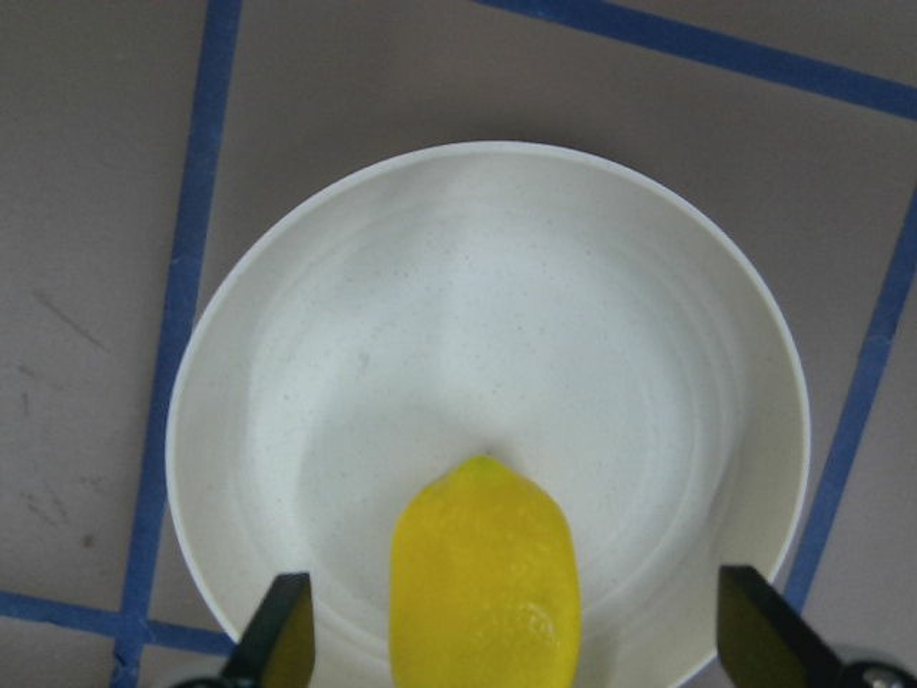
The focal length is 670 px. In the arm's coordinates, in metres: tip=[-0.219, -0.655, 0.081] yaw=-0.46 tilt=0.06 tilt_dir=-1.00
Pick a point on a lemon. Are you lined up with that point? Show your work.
Lemon: pixel (485, 588)
Where the gripper would land: (500, 542)
Gap right in the image ≈ -0.005 m
Gap up in the image ≈ -0.010 m
Image right, in the arm's axes = (cos(yaw), sin(yaw)) = (cos(-0.46), sin(-0.46)) = (0.896, -0.444)
Image up, in the arm's axes = (-sin(yaw), cos(yaw)) = (0.444, 0.896)
Move = gap right * image right + gap up * image up = -0.005 * (0.896, -0.444) + (-0.010) * (0.444, 0.896) = (-0.009, -0.007) m
Target = tip + move = (-0.219, -0.655) + (-0.009, -0.007) = (-0.228, -0.662) m
Length of the move = sqrt((-0.009)^2 + (-0.007)^2) = 0.011 m
Lined up (within 0.02 m)? 0.011 < 0.02, so yes
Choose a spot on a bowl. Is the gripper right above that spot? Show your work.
Bowl: pixel (523, 304)
Where the gripper would land: (500, 542)
Gap right in the image ≈ 0.013 m
Gap up in the image ≈ 0.062 m
Image right, in the arm's axes = (cos(yaw), sin(yaw)) = (cos(-0.46), sin(-0.46)) = (0.896, -0.444)
Image up, in the arm's axes = (-sin(yaw), cos(yaw)) = (0.444, 0.896)
Move = gap right * image right + gap up * image up = 0.013 * (0.896, -0.444) + 0.062 * (0.444, 0.896) = (0.039, 0.050) m
Target = tip + move = (-0.219, -0.655) + (0.039, 0.050) = (-0.180, -0.605) m
Length of the move = sqrt(0.039^2 + 0.050^2) = 0.063 m
Lined up (within 0.02 m)? 0.063 >= 0.02, so no
